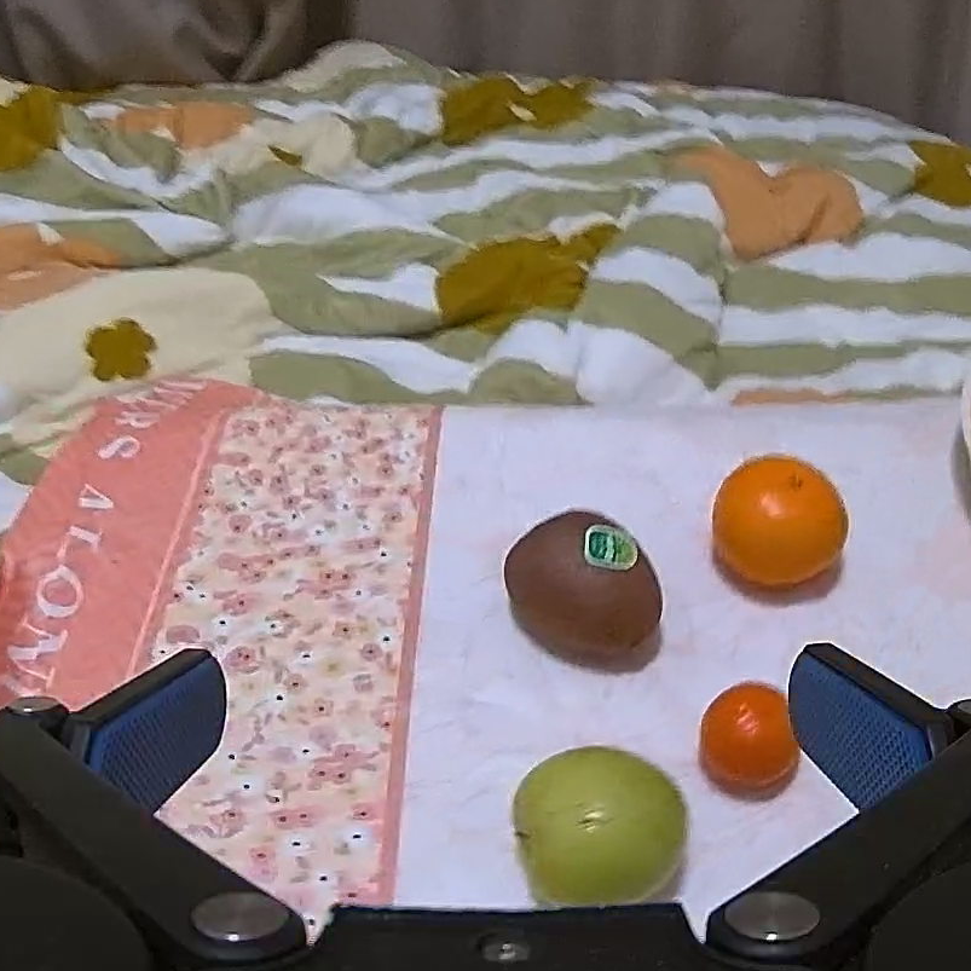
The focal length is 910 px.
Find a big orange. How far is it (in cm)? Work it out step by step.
Position in the image: (780, 524)
Opposite edges: (780, 456), (780, 587)
Size in pixels = 587 - 456 = 131 px
Physical size ≈ 5.4 cm
Distance from the camera = focal length × physical size / size in pixels = 910 × 5.4 / 131 = 37.5 cm
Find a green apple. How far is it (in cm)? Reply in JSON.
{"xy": [599, 818], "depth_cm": 25.1}
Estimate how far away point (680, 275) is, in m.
0.84
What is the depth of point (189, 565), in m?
0.38
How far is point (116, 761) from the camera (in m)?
0.11
